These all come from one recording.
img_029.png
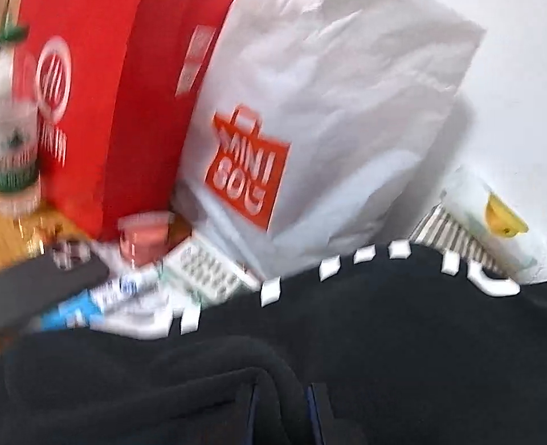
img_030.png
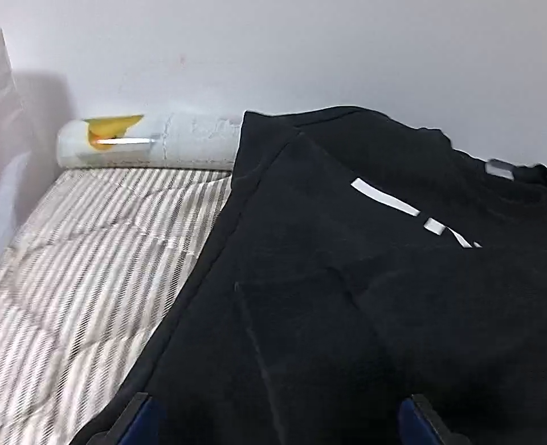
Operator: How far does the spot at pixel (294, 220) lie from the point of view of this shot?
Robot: roughly 9.4 in
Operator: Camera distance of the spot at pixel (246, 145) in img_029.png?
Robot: roughly 11.8 in
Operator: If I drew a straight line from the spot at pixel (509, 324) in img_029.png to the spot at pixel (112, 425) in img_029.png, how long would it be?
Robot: roughly 8.9 in
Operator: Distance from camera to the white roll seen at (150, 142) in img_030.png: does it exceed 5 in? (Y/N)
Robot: Y
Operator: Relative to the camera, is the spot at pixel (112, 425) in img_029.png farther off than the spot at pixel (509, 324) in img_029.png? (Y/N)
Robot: N
